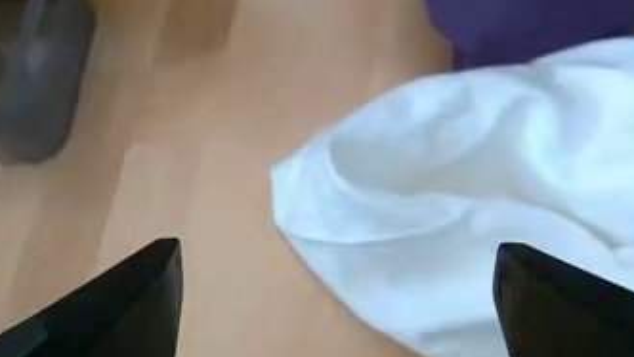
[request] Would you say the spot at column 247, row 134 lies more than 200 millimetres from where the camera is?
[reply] Yep
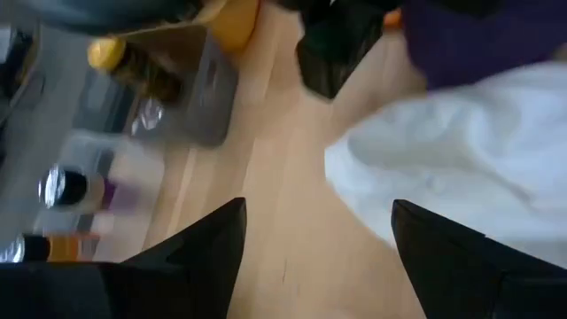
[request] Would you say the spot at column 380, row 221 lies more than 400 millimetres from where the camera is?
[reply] Nope
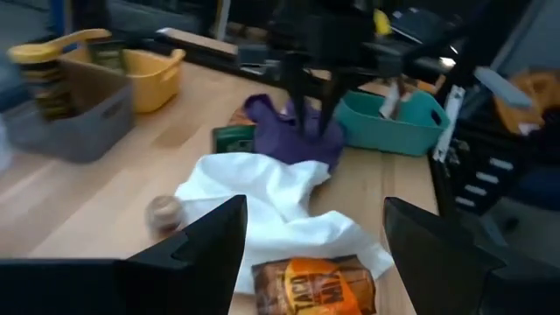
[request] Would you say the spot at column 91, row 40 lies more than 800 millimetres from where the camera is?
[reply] Nope
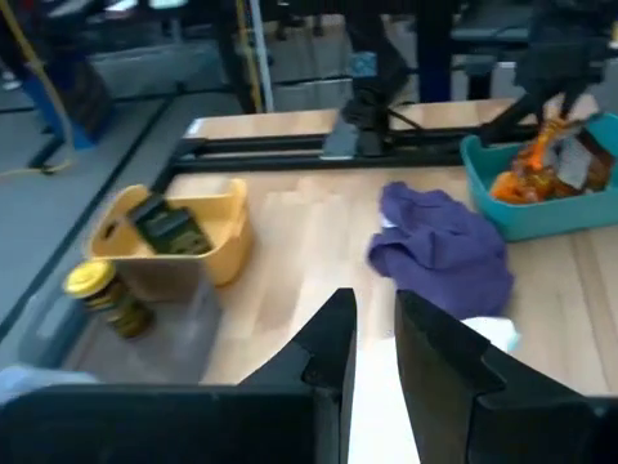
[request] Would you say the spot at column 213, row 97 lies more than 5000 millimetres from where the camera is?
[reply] Nope
